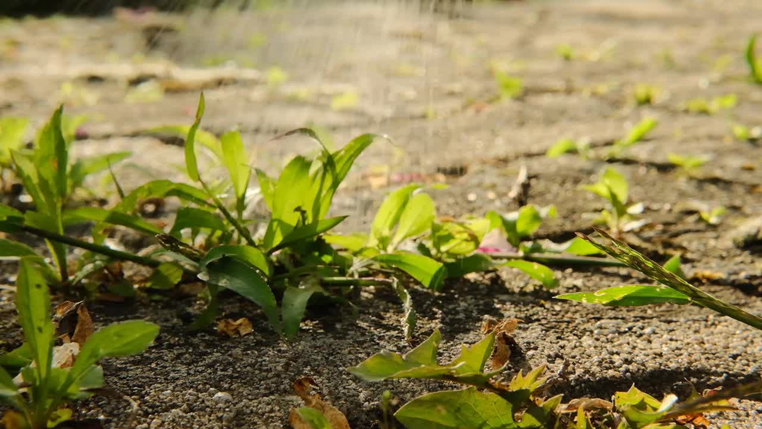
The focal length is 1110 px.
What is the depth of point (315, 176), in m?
0.444
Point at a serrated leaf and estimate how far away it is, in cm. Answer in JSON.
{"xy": [628, 295], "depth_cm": 38.7}
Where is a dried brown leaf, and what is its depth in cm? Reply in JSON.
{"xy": [315, 404], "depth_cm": 36.4}
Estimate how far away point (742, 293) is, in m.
0.484
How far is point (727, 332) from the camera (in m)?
0.439
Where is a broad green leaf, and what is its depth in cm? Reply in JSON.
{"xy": [429, 364], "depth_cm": 35.6}
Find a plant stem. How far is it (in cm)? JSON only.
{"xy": [90, 246], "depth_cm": 42.5}
